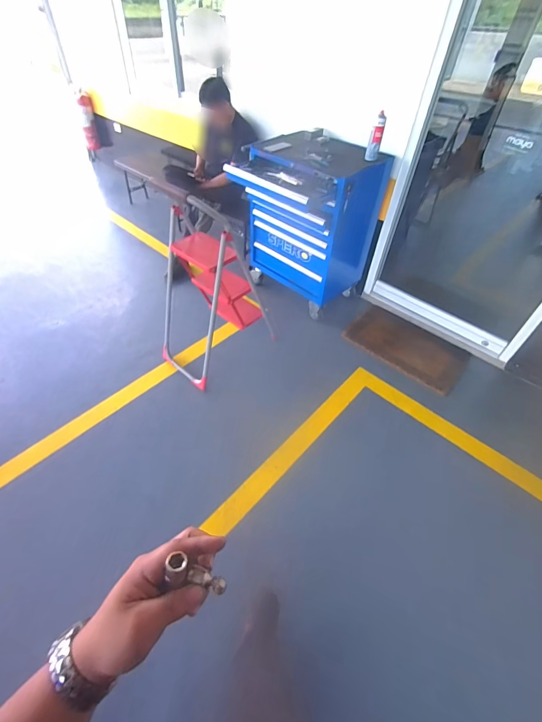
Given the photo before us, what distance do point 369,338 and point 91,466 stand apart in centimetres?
169.6

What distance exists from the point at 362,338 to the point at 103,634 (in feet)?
6.622

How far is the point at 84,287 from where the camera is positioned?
7.611ft

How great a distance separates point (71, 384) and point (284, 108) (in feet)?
7.097

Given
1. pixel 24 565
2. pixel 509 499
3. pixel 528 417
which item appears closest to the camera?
pixel 24 565

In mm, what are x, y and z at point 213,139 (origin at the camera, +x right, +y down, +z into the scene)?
(-395, -1532, 2221)

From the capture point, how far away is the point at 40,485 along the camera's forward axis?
5.072 ft

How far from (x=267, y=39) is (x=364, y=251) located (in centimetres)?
137.7

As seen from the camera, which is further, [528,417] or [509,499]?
[528,417]

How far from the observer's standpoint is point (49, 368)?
1.955 metres

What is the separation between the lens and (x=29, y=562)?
4.905ft

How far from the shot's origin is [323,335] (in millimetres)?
2163

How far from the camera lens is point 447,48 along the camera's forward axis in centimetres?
136.8

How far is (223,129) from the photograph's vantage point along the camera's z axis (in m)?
2.162

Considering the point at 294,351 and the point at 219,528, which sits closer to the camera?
the point at 219,528

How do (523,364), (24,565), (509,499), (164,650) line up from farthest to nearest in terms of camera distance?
(523,364) > (509,499) > (24,565) > (164,650)

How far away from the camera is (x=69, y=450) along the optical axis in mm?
1607

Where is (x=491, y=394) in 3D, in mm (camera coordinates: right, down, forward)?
(1355, 200, 2152)

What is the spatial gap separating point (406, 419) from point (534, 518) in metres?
0.678

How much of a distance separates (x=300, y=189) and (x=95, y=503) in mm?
1819

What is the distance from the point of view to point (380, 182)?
1849 millimetres

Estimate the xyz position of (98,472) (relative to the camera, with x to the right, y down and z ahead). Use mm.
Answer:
(-832, 533, 1628)

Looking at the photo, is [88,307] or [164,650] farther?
[88,307]
